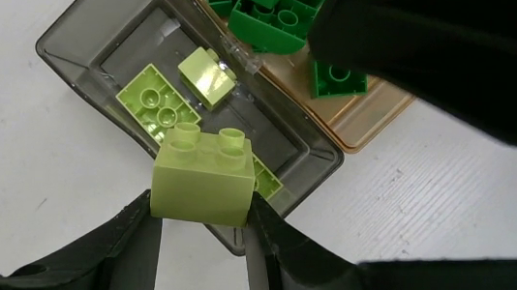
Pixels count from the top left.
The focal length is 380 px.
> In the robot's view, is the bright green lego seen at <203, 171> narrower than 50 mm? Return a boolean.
true
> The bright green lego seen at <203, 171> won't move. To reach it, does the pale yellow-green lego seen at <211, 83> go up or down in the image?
down
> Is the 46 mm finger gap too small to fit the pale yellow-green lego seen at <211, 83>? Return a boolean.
false
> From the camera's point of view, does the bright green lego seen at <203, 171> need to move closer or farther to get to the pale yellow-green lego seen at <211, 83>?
farther
